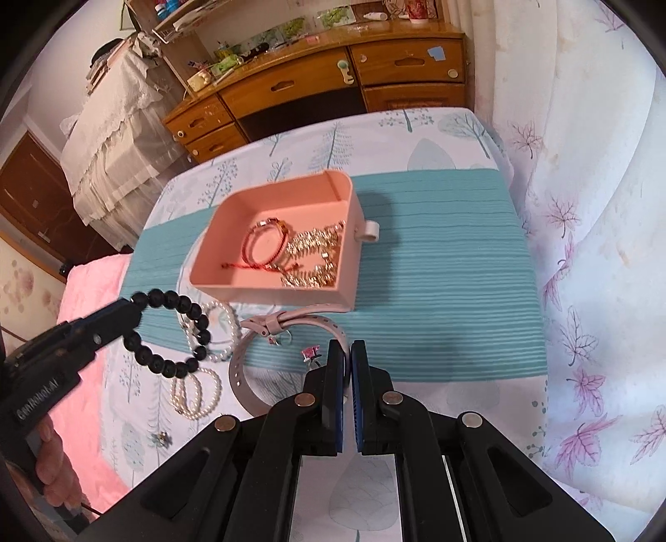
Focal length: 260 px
Q1. Need depth of the point at [200, 301] from the camera. [inches] No need to be exact.
A1. ~11 inches

Q2. Which one is less deep in the scene, the point at [536, 390] or the point at [253, 438]?
A2. the point at [253, 438]

Q3. closest to cam between the point at [512, 355] and the point at [168, 283]?
A3. the point at [512, 355]

